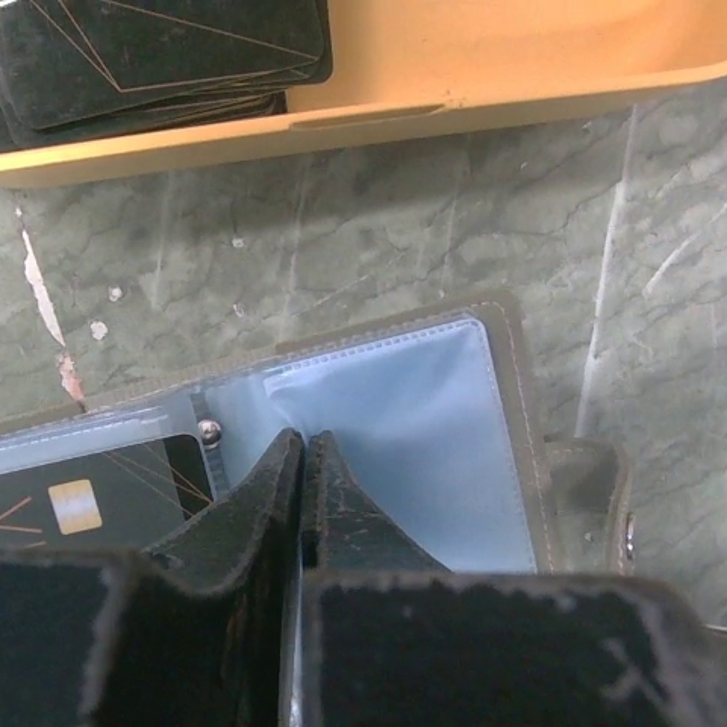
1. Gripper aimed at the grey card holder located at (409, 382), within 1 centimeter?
no
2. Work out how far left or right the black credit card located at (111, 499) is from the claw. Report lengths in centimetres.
left: 4.2 centimeters
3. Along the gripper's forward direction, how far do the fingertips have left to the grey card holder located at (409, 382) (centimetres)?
0.7 centimeters
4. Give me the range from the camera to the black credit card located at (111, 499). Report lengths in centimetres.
14.0 centimeters
